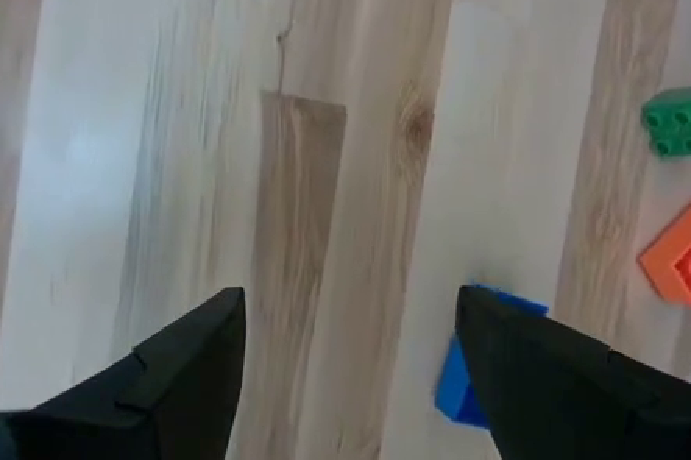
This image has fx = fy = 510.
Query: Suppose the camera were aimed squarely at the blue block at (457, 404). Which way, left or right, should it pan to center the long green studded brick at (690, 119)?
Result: right
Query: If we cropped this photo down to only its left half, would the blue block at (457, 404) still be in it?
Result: no
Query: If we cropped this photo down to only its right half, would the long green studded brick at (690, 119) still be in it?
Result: yes
